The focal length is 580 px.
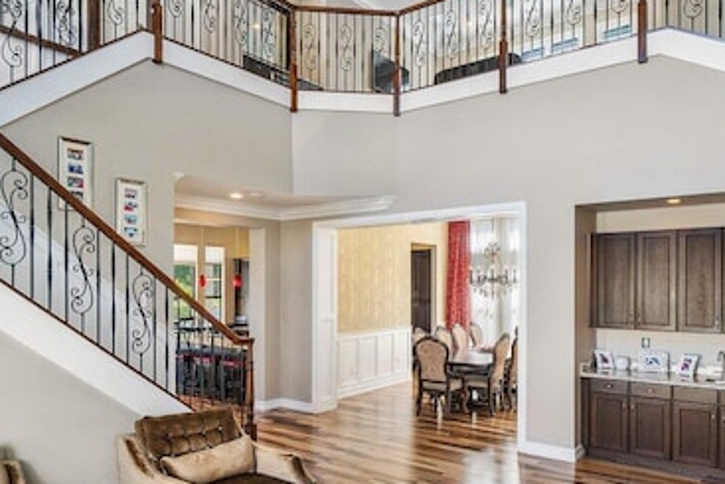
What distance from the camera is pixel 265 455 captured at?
12.5 feet

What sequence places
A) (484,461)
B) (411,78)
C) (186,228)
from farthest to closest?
1. (186,228)
2. (411,78)
3. (484,461)

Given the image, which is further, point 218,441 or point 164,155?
point 164,155

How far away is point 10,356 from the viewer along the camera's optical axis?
309cm

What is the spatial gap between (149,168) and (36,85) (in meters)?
1.08

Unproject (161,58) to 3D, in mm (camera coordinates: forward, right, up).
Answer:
(5257, -1800, 1609)

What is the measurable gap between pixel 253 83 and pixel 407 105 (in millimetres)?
1752

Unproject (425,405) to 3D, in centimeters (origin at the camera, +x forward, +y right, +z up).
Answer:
(818, 91, -239)

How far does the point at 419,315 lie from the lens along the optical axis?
39.6 ft

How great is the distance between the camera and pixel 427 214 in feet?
21.9

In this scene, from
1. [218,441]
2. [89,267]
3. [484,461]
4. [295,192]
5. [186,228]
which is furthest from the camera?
[186,228]

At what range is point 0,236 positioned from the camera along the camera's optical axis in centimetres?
426

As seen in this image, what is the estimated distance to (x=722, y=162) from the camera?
503 cm

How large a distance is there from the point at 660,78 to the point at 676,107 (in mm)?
311

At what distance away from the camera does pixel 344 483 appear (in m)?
4.93

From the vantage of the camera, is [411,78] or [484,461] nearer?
[484,461]

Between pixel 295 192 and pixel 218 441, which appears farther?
pixel 295 192

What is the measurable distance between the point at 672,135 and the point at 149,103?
461 cm

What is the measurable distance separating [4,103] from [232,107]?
2.17m

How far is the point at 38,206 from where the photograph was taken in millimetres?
4585

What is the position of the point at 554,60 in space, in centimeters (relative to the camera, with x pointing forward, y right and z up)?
(589, 185, 173)

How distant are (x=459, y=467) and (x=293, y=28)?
16.5ft

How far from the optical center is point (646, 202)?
18.6 ft
